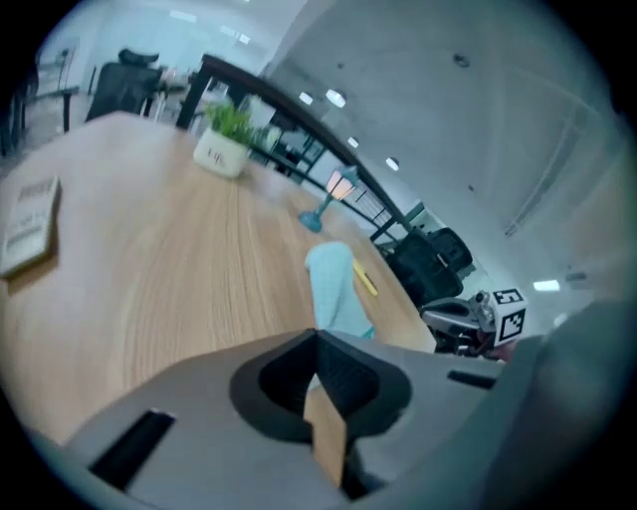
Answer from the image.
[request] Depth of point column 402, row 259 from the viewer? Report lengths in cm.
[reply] 98.1 cm
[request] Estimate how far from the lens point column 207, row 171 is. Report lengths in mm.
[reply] 265 mm
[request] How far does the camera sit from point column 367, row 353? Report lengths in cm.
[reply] 6.2 cm
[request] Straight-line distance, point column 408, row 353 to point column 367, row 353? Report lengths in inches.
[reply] 0.7 in
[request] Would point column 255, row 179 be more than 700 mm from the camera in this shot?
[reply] no
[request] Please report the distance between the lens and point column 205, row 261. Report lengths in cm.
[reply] 16.2 cm
